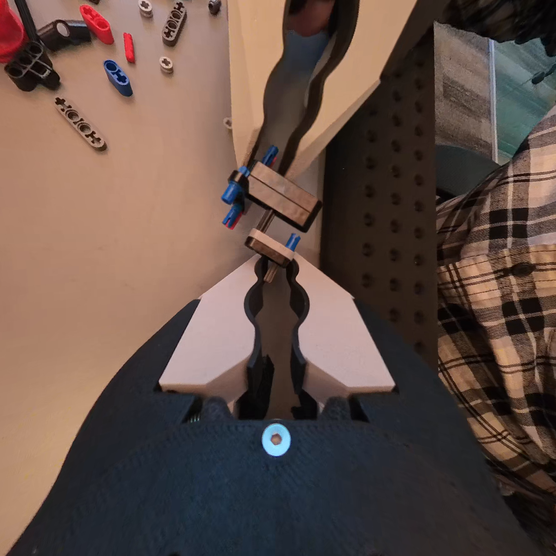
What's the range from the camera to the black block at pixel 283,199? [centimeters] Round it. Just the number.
11
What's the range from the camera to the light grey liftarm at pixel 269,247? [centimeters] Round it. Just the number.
11
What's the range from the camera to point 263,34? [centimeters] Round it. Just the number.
9
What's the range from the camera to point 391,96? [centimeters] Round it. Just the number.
18
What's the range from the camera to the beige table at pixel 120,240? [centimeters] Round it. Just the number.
13
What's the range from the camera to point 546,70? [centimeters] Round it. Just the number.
178
